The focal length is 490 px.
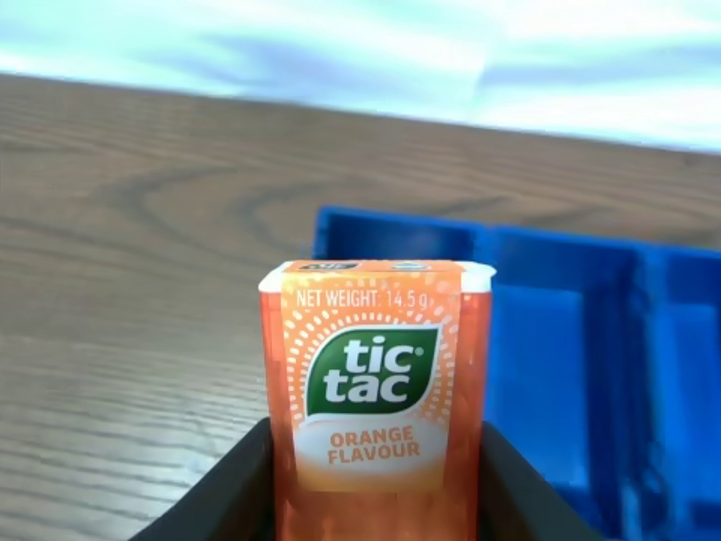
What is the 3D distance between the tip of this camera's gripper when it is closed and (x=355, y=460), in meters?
0.023

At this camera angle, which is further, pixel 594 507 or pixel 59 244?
pixel 59 244

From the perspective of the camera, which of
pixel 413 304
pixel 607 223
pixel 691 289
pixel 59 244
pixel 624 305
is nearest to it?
pixel 413 304

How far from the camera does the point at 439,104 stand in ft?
1.255

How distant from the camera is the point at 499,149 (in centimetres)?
39.9

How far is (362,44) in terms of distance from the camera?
0.331 metres

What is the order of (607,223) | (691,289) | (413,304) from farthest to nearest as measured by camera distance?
(607,223) → (691,289) → (413,304)

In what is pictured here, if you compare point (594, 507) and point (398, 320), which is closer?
point (398, 320)

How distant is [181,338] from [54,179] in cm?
16.6

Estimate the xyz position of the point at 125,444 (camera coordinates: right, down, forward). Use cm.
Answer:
(-15.1, 11.1, 31.3)

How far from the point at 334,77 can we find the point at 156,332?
0.741 feet

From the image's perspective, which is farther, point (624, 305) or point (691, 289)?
point (691, 289)

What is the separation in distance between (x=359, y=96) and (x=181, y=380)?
9.82 inches

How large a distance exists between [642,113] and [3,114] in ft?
1.653

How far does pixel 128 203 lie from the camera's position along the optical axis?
37.1 centimetres

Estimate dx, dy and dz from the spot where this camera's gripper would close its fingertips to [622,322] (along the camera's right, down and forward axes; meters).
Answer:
(0.159, -0.004, 0.197)

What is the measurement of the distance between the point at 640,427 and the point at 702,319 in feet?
0.455

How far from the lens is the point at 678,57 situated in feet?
1.021

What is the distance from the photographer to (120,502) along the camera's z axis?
30.1 centimetres

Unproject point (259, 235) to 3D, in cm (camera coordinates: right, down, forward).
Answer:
(-7.6, -2.6, 36.6)

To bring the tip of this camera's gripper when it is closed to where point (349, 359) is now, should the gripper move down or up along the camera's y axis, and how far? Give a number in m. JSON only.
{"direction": "up", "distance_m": 0.023}

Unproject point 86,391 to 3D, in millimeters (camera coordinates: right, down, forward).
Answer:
(-181, 80, 323)

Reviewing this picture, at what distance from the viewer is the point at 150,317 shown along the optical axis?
1.122 ft

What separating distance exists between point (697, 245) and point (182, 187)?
0.407 m

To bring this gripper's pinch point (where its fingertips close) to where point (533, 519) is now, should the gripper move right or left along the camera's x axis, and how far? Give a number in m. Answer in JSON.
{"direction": "right", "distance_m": 0.020}

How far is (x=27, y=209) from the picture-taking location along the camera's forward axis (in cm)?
36.6

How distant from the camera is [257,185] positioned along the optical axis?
0.381m
